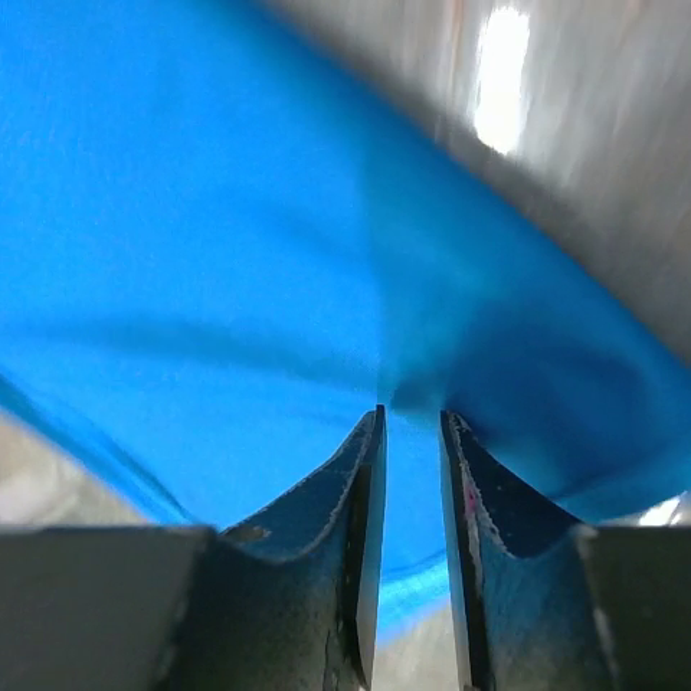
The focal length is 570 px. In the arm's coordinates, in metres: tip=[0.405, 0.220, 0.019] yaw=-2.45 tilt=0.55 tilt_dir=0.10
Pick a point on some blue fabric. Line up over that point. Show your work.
Blue fabric: pixel (223, 255)
Where the gripper would land: (418, 418)
Error right in the image ≈ -0.057 m
Error up in the image ≈ 0.037 m
Image right, in the arm's axes = (cos(yaw), sin(yaw)) = (cos(-2.45), sin(-2.45)) = (-0.770, -0.638)
Image up, in the arm's axes = (-sin(yaw), cos(yaw)) = (0.638, -0.770)
Move = error right × image right + error up × image up = -0.057 × (-0.770, -0.638) + 0.037 × (0.638, -0.770) = (0.067, 0.008) m
New position = tip + move = (0.405, 0.220) + (0.067, 0.008) = (0.472, 0.228) m
Distance to move = √(0.067² + 0.008²) = 0.067 m
Lined up already (within 0.02 m)? 0.067 ≥ 0.02, so no
